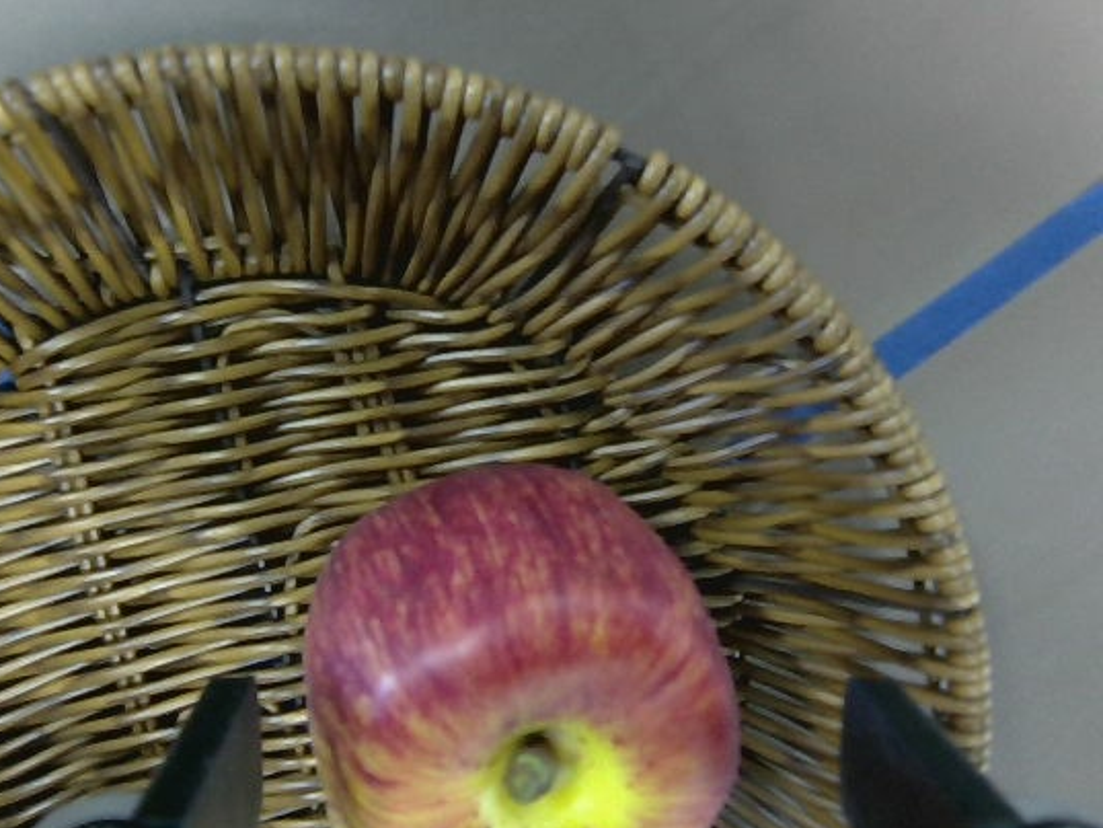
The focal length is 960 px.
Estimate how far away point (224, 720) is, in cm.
12.6
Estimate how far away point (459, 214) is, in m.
0.169
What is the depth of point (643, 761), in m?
0.137
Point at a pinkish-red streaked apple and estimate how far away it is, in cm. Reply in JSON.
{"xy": [516, 703], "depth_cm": 13.1}
